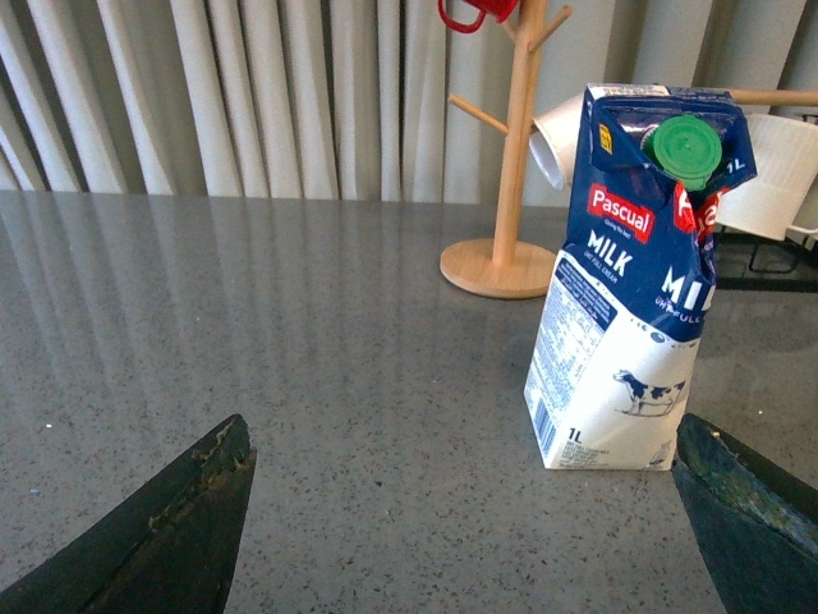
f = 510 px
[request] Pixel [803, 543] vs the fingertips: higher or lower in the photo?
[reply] Lower
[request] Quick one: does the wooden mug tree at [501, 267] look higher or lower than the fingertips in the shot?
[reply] Higher
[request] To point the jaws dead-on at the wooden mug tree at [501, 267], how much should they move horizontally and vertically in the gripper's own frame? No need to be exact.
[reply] Right by 8 centimetres and down by 15 centimetres
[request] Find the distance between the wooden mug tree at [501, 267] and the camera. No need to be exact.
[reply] 51 centimetres
